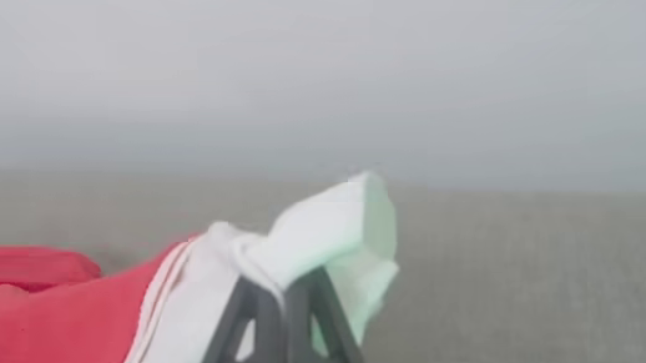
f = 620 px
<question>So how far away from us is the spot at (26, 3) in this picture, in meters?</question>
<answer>0.532 meters, roughly.</answer>
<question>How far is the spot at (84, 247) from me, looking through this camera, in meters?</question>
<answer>About 0.463 meters.</answer>
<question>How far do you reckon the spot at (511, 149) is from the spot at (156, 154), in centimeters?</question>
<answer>It comes to 36.9 centimeters.</answer>
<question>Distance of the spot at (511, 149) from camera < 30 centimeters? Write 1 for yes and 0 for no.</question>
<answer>0</answer>
